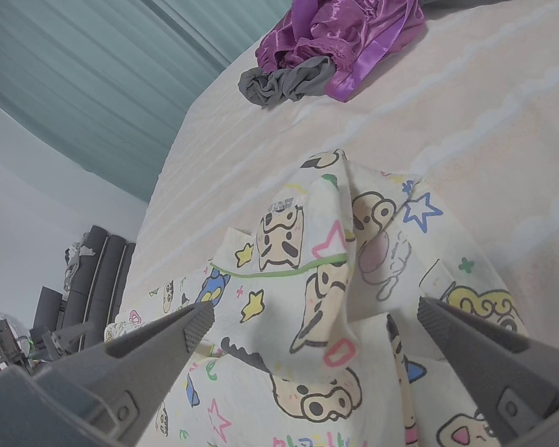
far object the spot at pixel column 491, row 281 vs the spot at pixel column 428, row 253 = the spot at pixel column 428, row 253
depth at the spot at pixel column 176, row 196 = 46.9 cm
est. distance the spot at pixel column 180, row 39 to the spot at pixel column 183, row 43 = 3.4 cm
the spot at pixel column 424, row 349 distance from lens = 8.8 cm
the spot at pixel column 499, row 296 vs the spot at pixel column 183, row 43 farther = the spot at pixel column 183, row 43
spatial distance the spot at pixel column 424, row 349 to the spot at pixel column 499, row 296 = 4.4 cm
the spot at pixel column 180, row 39 distance from viewpoint = 105.6 cm
